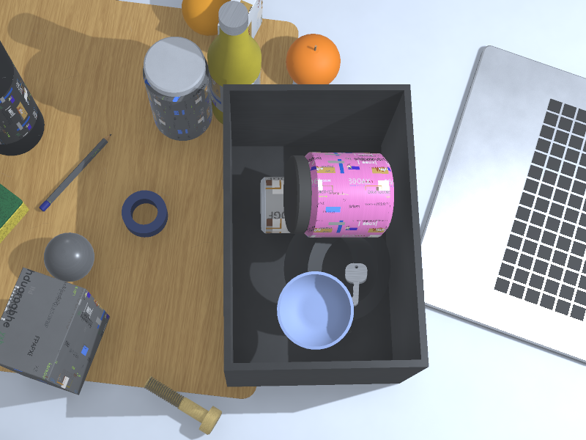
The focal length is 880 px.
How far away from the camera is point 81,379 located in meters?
0.989

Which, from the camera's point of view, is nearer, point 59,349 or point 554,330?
point 59,349

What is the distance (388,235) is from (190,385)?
0.952ft

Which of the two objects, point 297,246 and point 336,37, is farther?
point 336,37

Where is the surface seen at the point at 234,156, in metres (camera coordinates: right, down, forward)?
(-0.072, -0.078, 1.088)

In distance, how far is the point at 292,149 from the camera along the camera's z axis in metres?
1.094

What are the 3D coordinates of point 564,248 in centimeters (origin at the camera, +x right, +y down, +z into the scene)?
(32.9, 3.5, 106.9)

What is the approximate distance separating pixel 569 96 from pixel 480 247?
23.7cm

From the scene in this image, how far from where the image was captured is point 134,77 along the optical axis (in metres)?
1.113

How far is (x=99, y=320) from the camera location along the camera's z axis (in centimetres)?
97.7

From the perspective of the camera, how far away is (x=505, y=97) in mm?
1121

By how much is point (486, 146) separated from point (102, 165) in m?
0.477

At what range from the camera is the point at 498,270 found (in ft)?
3.471

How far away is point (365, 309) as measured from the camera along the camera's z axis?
97.8 centimetres

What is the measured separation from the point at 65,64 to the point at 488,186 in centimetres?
55.2

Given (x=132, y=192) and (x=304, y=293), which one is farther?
(x=132, y=192)

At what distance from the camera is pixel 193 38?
1.132 metres
